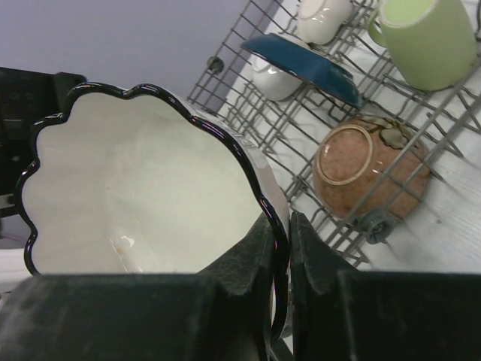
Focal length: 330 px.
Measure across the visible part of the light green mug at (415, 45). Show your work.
Physical span ≈ 9.7 cm
Edge pixels: (382, 45), (476, 45)
Span in the image = 476 - 382 = 94 px
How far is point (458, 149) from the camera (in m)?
0.320
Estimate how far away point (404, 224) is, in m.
0.344
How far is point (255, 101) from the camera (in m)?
0.613
